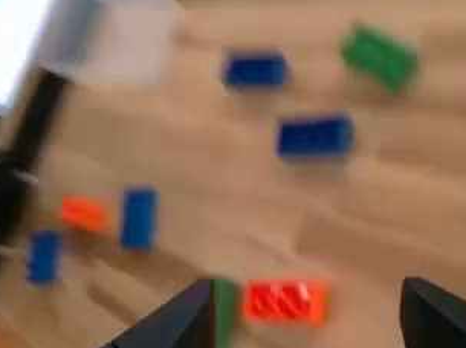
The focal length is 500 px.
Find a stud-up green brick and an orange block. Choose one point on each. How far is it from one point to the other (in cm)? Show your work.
Stud-up green brick: at (378, 57), depth ≈ 40.5 cm
Orange block: at (280, 301), depth ≈ 39.6 cm
Offset in the image plane ≈ 21.4 cm
Depth offset = 40.5 - 39.6 = 0.9 cm
Straight-line distance = sqrt(offset in the image plane^2 + depth offset^2) = sqrt(21.4^2 + 0.9^2) = 21.4 cm
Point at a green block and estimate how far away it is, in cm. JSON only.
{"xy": [225, 289], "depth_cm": 44.5}
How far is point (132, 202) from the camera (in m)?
0.54
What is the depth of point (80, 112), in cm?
67.2
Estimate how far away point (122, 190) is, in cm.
57.1
